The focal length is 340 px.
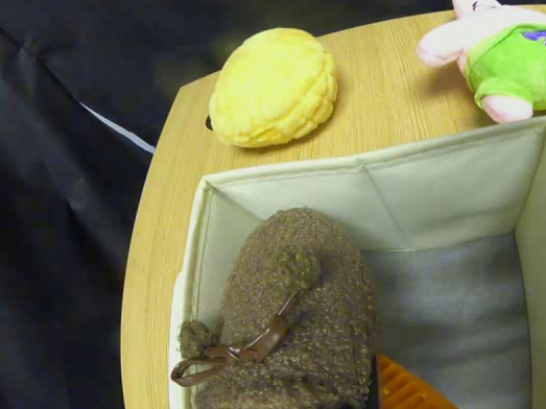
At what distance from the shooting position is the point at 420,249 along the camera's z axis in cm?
25.2

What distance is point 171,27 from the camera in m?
0.584

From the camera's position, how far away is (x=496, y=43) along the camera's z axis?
0.682 ft

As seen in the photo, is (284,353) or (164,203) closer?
(284,353)

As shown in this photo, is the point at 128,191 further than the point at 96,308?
Yes

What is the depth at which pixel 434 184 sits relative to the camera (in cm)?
15.8

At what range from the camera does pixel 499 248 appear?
218mm

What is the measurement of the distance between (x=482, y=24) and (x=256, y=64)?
0.733 ft

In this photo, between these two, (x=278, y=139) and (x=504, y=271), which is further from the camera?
(x=278, y=139)

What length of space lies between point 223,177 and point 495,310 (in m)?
0.216

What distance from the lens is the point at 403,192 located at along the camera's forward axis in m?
0.169

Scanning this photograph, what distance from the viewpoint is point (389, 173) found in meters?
0.153

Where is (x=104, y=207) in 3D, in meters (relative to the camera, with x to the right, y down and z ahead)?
(-0.410, 0.003, 0.758)

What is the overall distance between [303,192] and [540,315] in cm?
17.5

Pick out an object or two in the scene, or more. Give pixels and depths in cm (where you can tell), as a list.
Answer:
- brown leather lace bow (280, 323)
- bright yellow ridged bun-shaped toy (274, 89): 31.7 cm

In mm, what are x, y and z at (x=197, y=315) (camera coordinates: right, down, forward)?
(-39, 61, 159)

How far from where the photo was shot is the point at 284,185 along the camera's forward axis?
17.5 centimetres

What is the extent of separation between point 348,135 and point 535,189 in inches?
9.61
